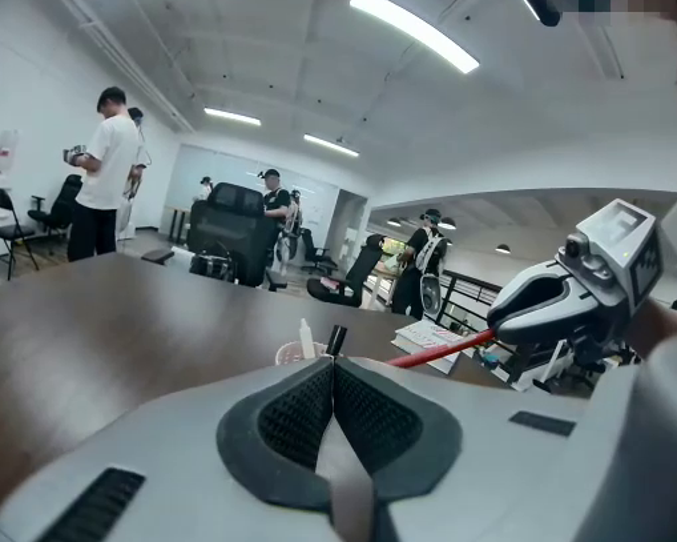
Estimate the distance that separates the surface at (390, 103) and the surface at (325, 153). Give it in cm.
221.9 cm.
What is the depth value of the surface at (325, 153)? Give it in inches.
189.6 in.
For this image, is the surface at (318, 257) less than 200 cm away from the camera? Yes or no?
No.
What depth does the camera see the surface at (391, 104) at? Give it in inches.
121.8 in.
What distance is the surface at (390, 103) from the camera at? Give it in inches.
120.4 in.
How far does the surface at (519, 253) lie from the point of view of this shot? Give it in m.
3.443 m.
